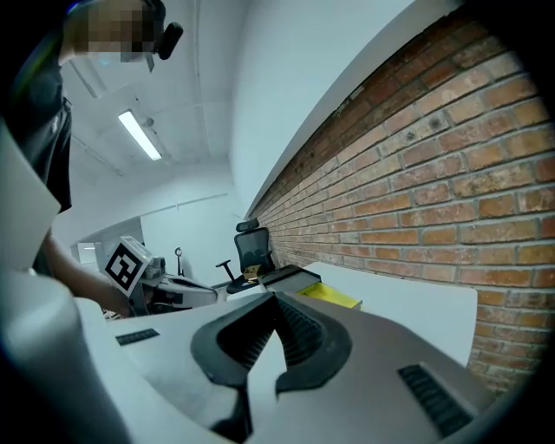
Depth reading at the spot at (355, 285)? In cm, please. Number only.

44.0

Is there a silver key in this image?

No

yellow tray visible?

Yes

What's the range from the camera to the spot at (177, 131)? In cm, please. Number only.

168.5

